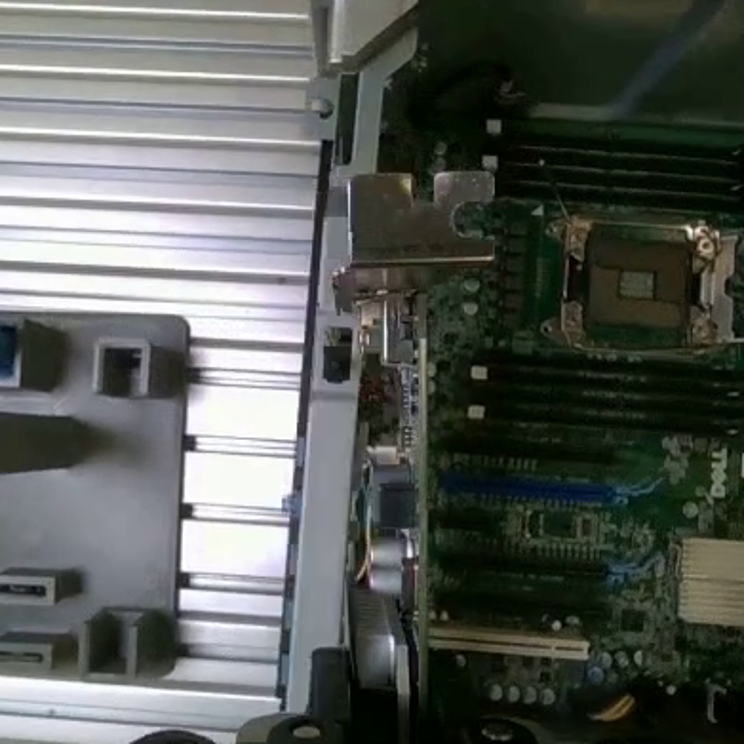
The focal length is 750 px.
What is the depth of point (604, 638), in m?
0.40
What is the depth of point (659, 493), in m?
0.41
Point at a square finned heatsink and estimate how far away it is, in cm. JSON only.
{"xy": [722, 575], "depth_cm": 39.1}
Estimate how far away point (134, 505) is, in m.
0.43
